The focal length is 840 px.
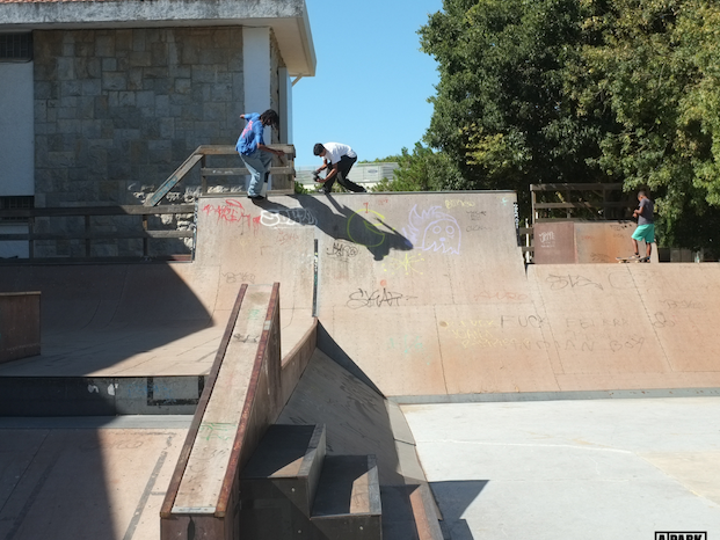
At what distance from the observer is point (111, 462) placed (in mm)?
4422

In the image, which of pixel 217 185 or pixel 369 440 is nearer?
pixel 369 440

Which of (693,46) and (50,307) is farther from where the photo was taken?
(693,46)

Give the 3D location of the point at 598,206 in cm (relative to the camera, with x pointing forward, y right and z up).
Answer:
(2069, 584, 154)

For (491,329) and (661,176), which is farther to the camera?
(661,176)

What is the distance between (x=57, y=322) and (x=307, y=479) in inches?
315

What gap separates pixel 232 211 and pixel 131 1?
7110 mm

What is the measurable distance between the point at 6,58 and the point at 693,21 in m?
14.0

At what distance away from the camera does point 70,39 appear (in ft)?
57.1

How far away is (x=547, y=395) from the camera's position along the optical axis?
32.2 ft

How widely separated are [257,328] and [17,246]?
48.8 ft

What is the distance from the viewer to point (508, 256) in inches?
454

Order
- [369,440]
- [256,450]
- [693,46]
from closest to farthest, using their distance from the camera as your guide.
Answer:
[256,450], [369,440], [693,46]

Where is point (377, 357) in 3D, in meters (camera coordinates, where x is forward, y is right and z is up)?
(10.26, 0.21, -1.06)

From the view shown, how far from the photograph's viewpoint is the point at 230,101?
17.2 m

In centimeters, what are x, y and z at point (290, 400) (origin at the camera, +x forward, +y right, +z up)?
(621, -51, -96)

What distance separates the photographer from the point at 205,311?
36.4 feet

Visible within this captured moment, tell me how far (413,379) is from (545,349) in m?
1.72

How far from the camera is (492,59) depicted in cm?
2016

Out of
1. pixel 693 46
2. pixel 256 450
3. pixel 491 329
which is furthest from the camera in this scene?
pixel 693 46

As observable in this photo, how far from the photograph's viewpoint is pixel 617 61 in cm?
1853

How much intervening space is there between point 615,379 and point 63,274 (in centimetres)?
766

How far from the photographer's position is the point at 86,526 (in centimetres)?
400
